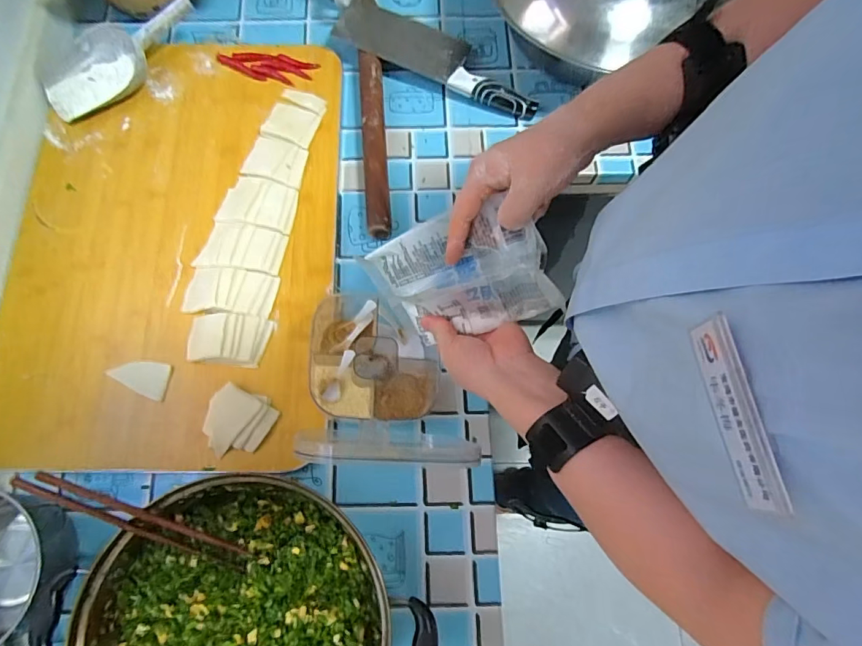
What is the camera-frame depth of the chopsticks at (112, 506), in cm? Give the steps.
Edge pixels: (16, 476), (234, 556)
True span across the line of sight ≈ 21.1 cm
Span in pixels = sqrt((234 - 16)^2 + (556 - 476)^2) = 232 px
Focal length ≈ 460 px
Depth = focal length * true span / span in pixels = 460 * 21.1 / 232 = 41.8 cm
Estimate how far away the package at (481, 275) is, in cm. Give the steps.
Edge pixels: (387, 304), (545, 245)
True span across the line of sight ≈ 14.6 cm
Span in pixels = sqrt((545 - 387)^2 + (304 - 245)^2) = 169 px
Depth = focal length * true span / span in pixels = 460 * 14.6 / 169 = 39.7 cm
